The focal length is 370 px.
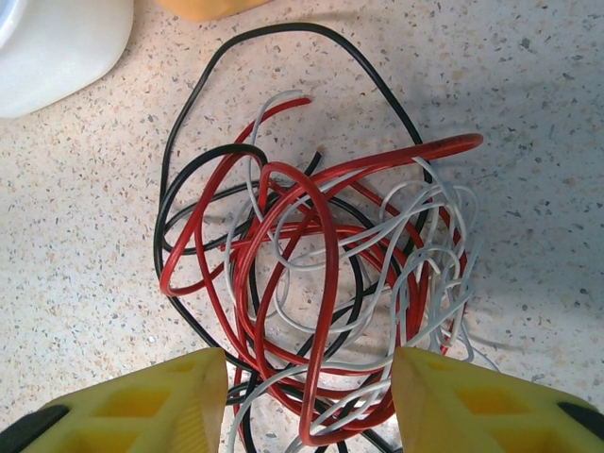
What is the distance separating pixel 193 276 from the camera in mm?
201

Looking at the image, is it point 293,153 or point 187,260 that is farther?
point 187,260

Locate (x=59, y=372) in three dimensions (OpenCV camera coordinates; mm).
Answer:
(-158, 92, 237)

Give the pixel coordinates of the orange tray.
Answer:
[203,8]

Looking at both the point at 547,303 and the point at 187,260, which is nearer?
the point at 547,303

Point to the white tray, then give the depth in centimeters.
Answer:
(57, 48), 17.8 centimeters

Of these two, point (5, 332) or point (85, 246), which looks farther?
point (5, 332)

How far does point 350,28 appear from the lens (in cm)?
17.2

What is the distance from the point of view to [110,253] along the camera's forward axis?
0.728ft

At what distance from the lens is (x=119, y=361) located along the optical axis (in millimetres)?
219

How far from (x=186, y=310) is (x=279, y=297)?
5.0cm

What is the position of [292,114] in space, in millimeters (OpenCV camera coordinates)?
(-6, -57, 182)

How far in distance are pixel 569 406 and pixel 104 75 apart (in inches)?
10.42

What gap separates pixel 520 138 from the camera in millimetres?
147

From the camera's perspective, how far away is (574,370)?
140 mm

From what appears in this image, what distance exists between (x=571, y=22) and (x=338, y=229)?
0.121 metres

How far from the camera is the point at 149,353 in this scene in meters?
0.211

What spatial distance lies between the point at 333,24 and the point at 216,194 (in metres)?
0.101

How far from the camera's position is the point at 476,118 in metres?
0.153
